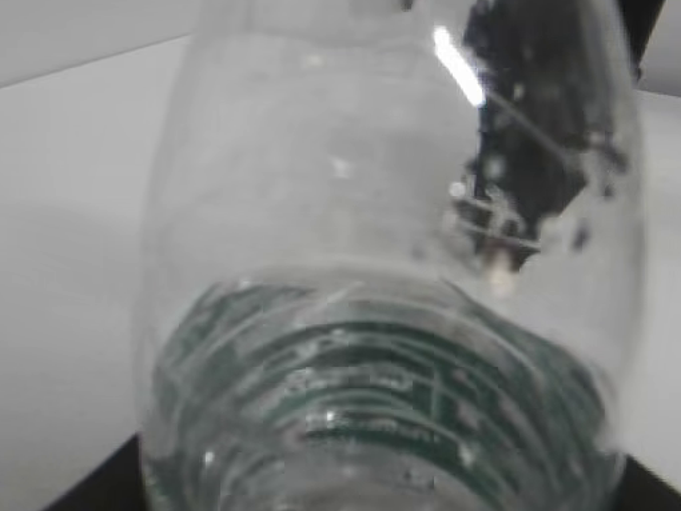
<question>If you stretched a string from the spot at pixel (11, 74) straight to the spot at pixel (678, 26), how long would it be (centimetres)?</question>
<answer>Straight line: 56.5 cm.</answer>
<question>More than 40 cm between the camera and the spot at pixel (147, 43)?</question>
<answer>yes</answer>
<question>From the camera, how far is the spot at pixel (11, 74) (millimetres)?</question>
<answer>Around 485 mm.</answer>
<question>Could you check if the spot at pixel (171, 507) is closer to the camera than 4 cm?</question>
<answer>no</answer>
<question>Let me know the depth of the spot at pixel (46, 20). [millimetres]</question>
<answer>I'd estimate 499 mm.</answer>
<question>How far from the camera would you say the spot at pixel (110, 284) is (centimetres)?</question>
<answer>The spot at pixel (110, 284) sits about 27.5 cm away.</answer>
